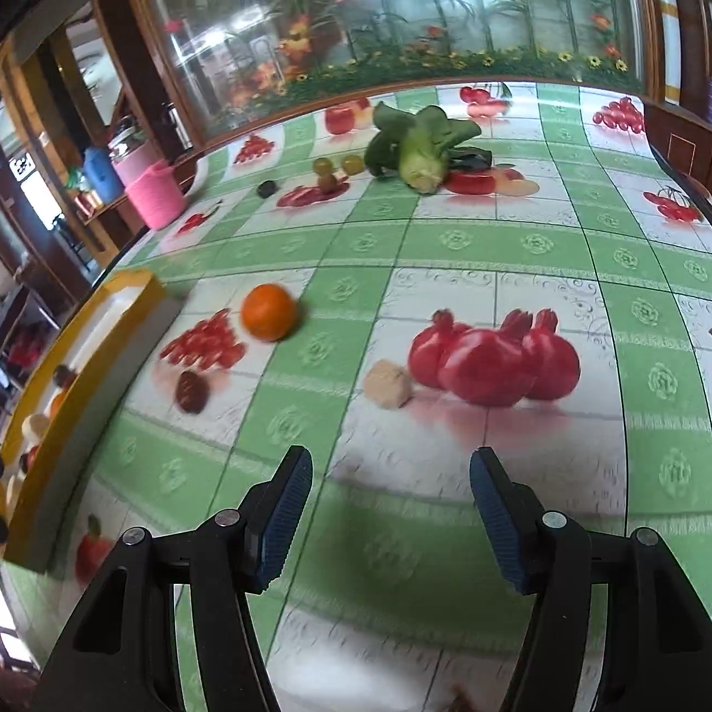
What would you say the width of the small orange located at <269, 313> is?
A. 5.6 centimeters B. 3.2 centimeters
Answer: B
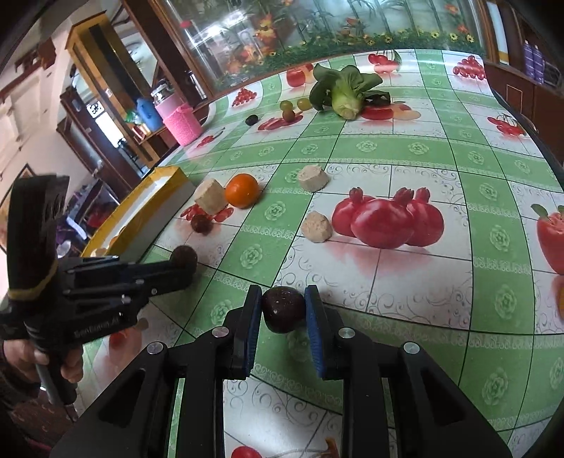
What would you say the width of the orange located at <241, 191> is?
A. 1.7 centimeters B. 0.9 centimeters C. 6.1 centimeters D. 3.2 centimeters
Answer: D
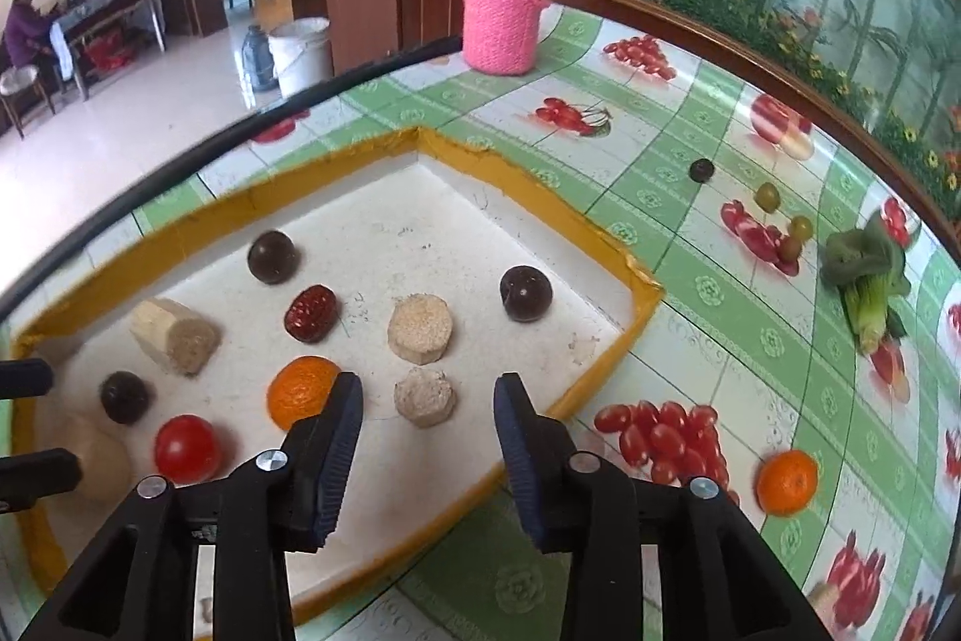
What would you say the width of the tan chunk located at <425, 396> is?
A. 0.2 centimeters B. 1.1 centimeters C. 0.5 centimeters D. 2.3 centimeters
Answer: D
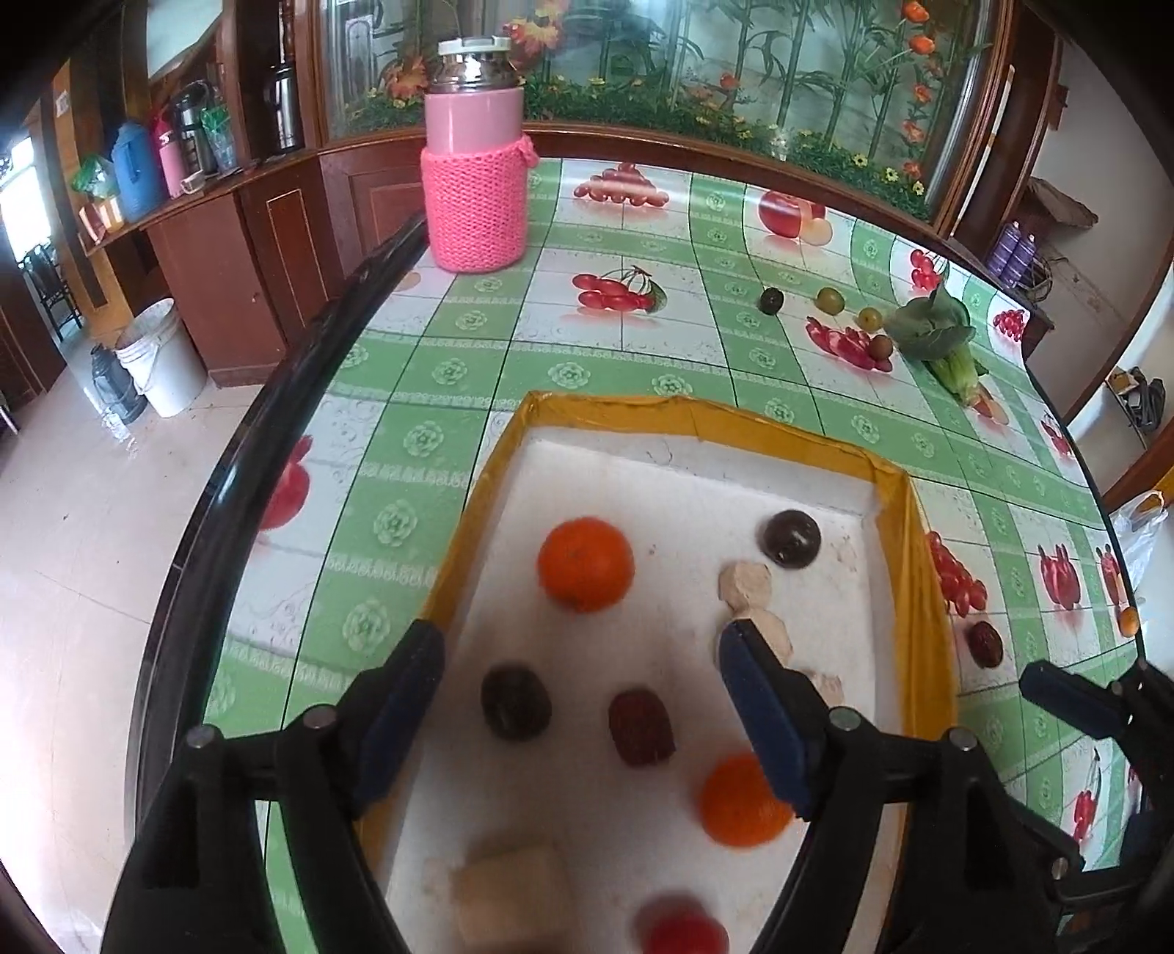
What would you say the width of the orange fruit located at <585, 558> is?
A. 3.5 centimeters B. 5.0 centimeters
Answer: A
